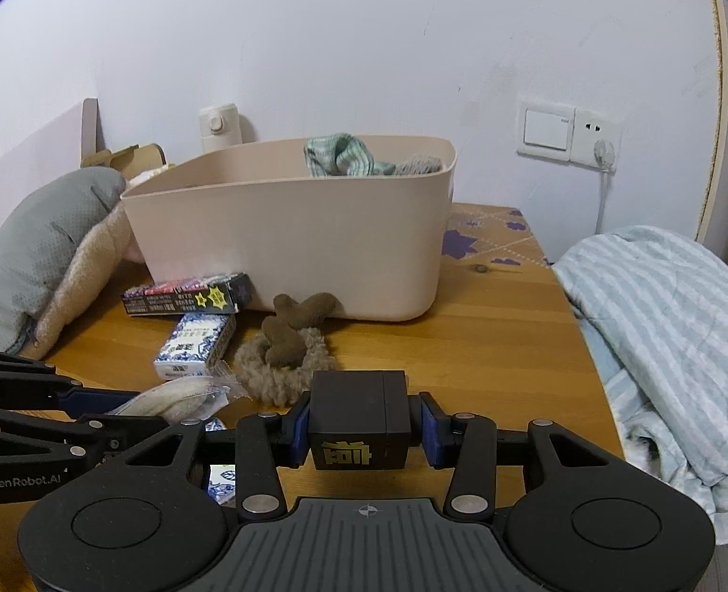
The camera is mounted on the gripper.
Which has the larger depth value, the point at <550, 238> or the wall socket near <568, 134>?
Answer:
point at <550, 238>
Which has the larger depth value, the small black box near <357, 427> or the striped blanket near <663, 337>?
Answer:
striped blanket
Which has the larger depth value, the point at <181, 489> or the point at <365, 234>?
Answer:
point at <365, 234>
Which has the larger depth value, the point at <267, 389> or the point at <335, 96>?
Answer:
point at <335, 96>
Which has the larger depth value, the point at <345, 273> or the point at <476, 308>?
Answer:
point at <476, 308>
